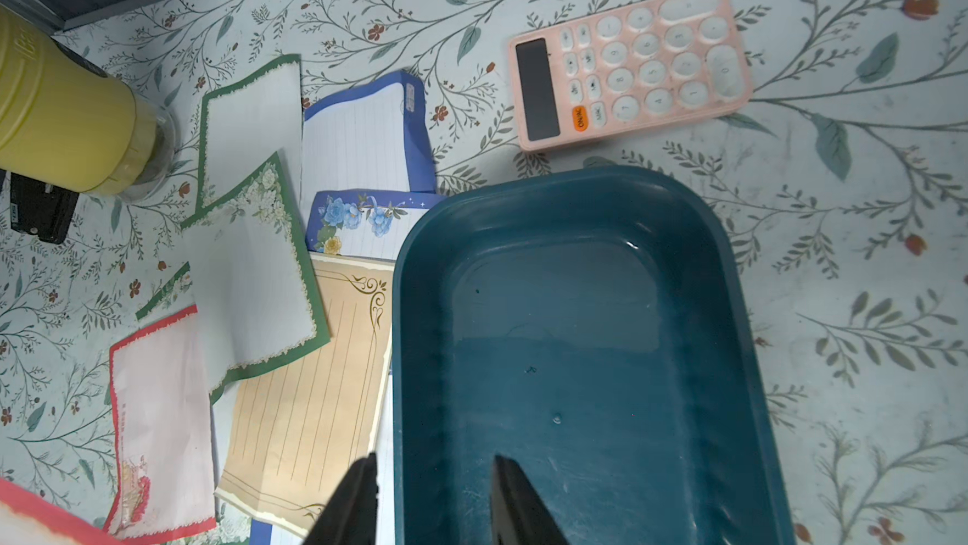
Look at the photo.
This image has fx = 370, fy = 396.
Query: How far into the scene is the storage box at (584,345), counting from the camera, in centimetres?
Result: Approximately 23.1 centimetres.
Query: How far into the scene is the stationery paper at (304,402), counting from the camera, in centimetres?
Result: Approximately 28.2 centimetres.
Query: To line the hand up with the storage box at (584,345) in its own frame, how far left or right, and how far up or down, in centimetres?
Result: Aligning the claw with the storage box at (584,345) in the end effector's frame takes 9.0 centimetres to the right and 5.5 centimetres down.
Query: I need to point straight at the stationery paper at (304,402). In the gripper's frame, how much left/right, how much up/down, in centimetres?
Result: The gripper should go 10.4 centimetres to the left and 12.3 centimetres down.
